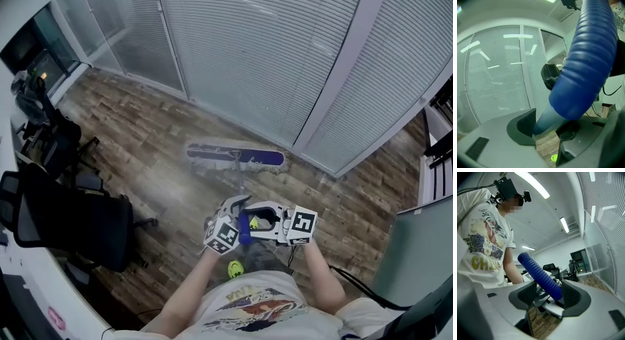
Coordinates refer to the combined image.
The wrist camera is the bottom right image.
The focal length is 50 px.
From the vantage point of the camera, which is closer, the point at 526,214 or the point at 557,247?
the point at 526,214

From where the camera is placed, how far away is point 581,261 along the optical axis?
322.3 centimetres

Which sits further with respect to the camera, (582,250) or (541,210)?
(582,250)

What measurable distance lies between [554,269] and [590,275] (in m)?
3.080

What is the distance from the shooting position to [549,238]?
4473 mm

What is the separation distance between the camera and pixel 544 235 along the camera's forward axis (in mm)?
3994

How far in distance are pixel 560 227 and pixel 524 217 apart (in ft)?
8.659

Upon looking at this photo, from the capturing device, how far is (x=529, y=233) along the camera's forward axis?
353.3 cm

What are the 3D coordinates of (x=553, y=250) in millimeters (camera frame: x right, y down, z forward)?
(1176, -525, 4622)

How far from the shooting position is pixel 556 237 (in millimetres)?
4371

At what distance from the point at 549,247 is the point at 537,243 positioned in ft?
4.343

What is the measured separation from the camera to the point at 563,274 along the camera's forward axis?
3153mm

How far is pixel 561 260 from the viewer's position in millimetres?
4058

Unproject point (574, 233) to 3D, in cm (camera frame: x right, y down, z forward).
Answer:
(264.0, -180.2, 319.6)

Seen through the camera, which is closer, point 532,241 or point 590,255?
point 590,255

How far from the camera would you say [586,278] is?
2.055 meters

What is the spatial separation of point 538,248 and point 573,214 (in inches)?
179.52
